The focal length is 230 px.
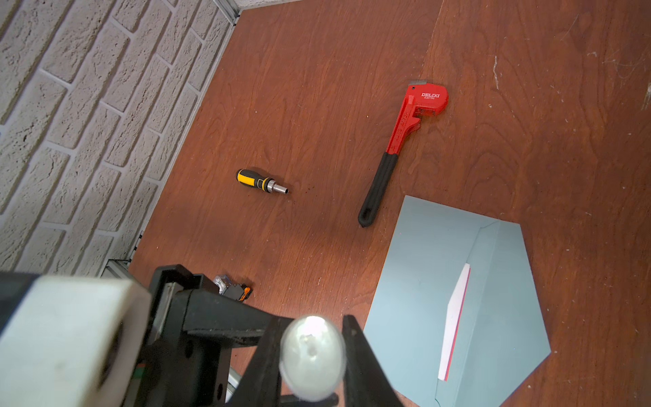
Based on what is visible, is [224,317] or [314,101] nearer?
[224,317]

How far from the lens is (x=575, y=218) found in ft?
0.82

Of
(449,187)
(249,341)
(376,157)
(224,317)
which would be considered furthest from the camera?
(376,157)

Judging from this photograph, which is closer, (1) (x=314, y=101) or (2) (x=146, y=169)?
(1) (x=314, y=101)

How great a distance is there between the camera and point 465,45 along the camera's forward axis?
13.92 inches

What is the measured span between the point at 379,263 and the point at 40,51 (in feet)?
2.22

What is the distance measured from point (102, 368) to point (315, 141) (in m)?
0.40

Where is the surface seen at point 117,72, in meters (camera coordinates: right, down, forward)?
(-0.431, -0.262, 0.508)

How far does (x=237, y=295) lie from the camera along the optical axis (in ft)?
1.23

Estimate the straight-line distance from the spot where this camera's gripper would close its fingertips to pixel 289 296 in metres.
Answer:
0.28

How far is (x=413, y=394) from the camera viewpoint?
0.871 feet

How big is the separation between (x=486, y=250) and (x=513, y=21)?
31.8 centimetres

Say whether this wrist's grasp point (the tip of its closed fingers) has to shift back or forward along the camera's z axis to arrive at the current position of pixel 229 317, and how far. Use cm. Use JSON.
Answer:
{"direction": "forward", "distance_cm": 2.7}

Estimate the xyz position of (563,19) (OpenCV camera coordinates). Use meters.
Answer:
(0.339, -0.225, 0.308)

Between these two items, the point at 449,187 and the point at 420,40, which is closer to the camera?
the point at 449,187

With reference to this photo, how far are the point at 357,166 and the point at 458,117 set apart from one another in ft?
0.51

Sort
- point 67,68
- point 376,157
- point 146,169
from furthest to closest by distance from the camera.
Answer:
point 146,169 → point 67,68 → point 376,157

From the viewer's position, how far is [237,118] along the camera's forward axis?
53.2cm

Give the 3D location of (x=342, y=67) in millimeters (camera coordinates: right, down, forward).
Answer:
(59, -238, 443)

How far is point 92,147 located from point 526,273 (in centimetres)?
78.2

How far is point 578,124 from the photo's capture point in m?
0.27

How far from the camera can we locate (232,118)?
21.18 inches

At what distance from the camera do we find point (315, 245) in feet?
1.20

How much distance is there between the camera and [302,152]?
0.43 m

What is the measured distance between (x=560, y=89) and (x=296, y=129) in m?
0.38

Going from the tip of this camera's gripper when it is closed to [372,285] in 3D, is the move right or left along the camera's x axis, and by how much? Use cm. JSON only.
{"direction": "right", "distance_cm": 8.5}

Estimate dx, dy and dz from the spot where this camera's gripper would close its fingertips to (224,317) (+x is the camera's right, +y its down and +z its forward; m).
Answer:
(-0.045, 0.009, 0.027)
